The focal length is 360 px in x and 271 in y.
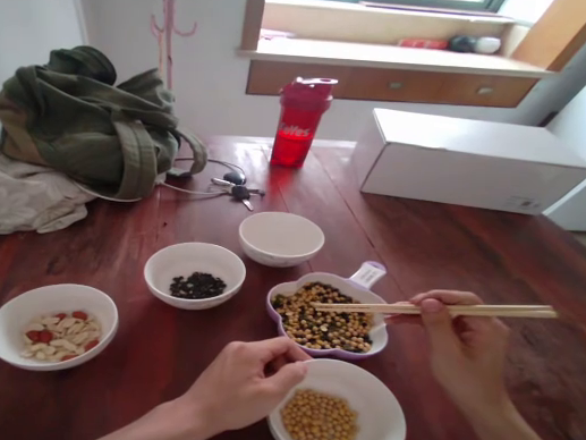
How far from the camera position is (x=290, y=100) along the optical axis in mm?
713

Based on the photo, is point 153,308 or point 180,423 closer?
point 180,423

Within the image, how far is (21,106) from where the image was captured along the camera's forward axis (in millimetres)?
502

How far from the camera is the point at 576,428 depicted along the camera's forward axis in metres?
0.395

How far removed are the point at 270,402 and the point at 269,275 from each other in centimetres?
24.8

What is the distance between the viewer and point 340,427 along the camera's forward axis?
31.7 centimetres

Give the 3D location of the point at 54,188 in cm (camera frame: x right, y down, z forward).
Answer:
(-35.0, -6.4, 49.0)

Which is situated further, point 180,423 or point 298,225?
point 298,225

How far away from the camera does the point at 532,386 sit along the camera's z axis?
1.413 feet

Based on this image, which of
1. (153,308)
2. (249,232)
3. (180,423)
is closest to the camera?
(180,423)

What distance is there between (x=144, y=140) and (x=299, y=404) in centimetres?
51.9

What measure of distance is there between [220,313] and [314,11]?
7.804ft

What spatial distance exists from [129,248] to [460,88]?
2.331 metres

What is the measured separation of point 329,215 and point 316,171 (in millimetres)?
188

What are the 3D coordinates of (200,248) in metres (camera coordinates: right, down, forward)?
(-0.113, 0.046, 0.425)

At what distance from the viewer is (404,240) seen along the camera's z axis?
637 millimetres

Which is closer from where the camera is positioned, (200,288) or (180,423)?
(180,423)

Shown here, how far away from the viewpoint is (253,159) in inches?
31.96

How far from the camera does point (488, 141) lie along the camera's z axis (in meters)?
0.770

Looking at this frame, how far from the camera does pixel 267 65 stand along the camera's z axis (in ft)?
5.921

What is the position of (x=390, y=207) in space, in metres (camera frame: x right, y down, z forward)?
(0.170, -0.025, 0.722)

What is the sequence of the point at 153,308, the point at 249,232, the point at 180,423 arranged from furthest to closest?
1. the point at 249,232
2. the point at 153,308
3. the point at 180,423

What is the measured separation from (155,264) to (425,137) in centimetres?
56.8
